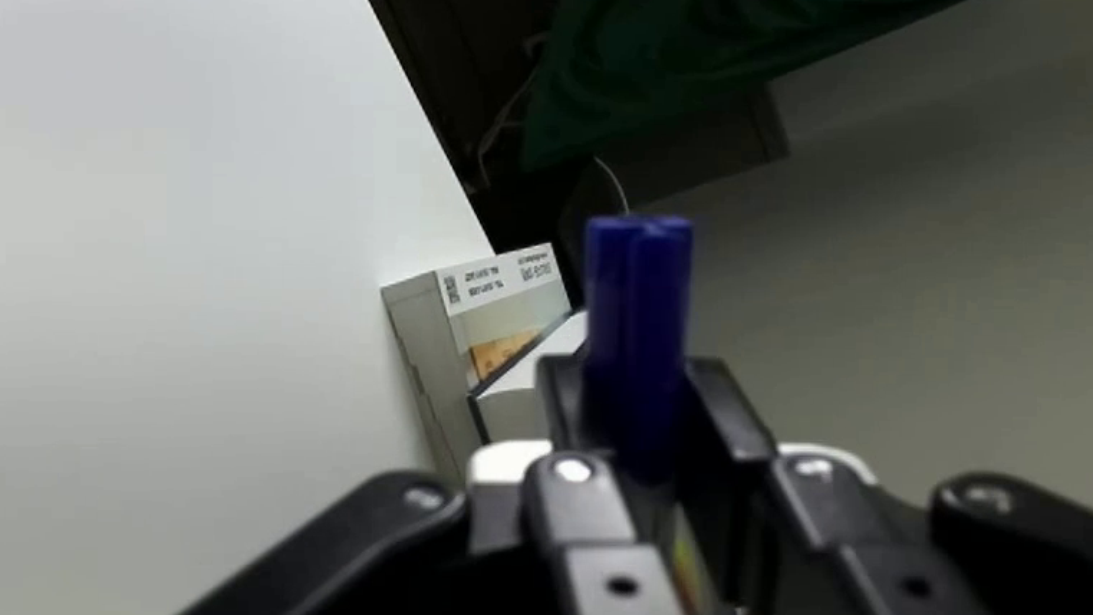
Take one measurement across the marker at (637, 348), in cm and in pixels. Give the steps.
Real span ≈ 1.4 cm
Edge pixels: (585, 348), (684, 349)
Span in the image = √((684 - 585)² + (349 - 348)²) = 99 px
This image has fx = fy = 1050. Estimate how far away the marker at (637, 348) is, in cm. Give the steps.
Depth = focal length × real span / span in the image = 1050 × 1.4 / 99 = 14.8 cm
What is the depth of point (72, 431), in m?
0.338
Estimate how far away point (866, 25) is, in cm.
220.8
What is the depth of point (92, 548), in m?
0.331
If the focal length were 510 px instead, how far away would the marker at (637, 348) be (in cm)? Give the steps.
Depth = focal length × real span / span in the image = 510 × 1.4 / 99 = 7.2 cm
